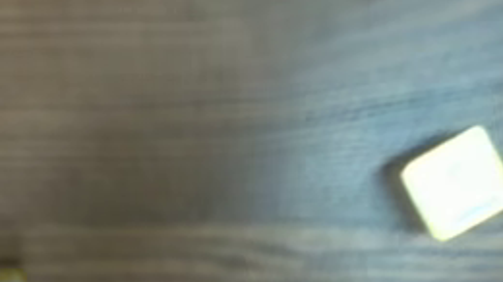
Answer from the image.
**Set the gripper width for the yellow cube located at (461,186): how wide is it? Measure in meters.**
Just about 0.033 m.

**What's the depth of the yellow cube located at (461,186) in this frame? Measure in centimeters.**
21.2 cm, roughly.

